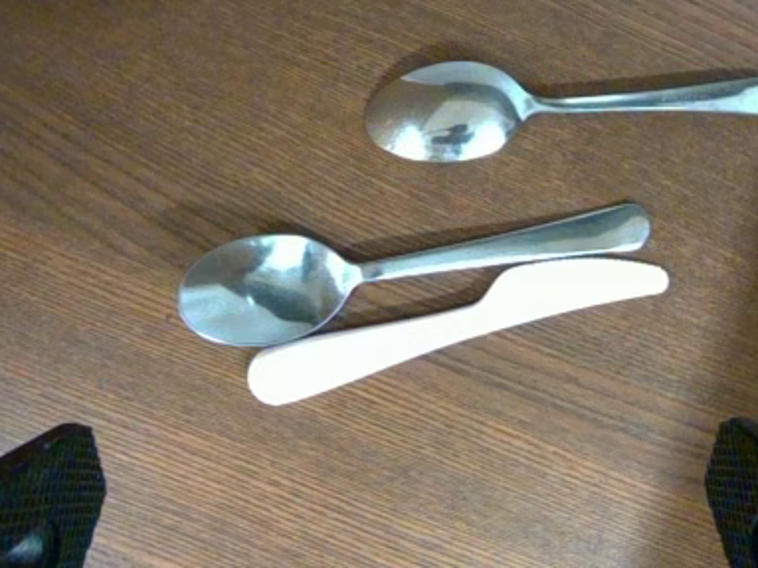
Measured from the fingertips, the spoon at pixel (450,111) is 0.19 metres away.
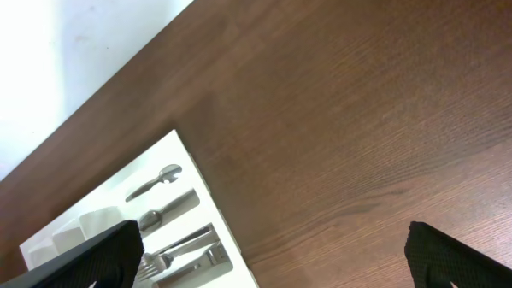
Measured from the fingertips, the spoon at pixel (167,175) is 0.41 metres away.
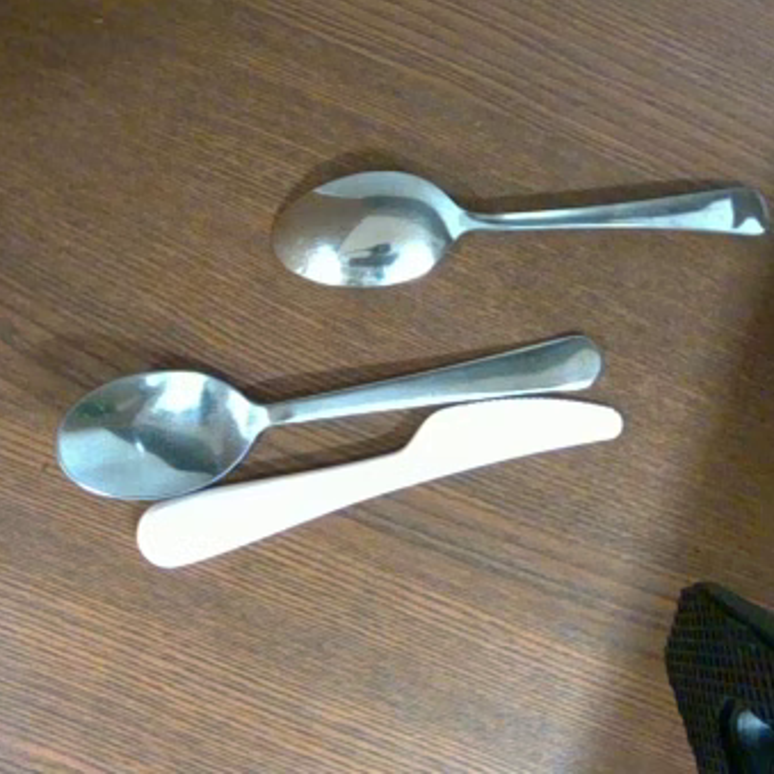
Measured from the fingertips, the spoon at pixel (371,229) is 0.19 metres away.
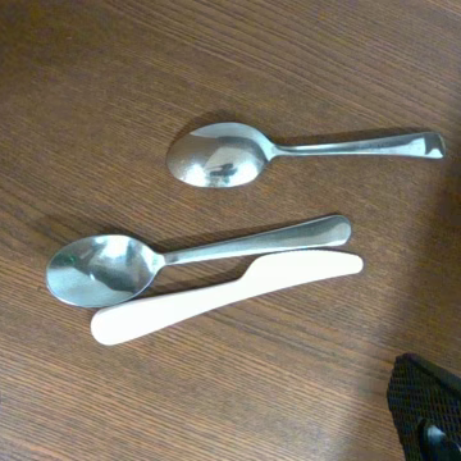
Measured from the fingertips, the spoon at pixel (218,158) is 0.19 metres away.
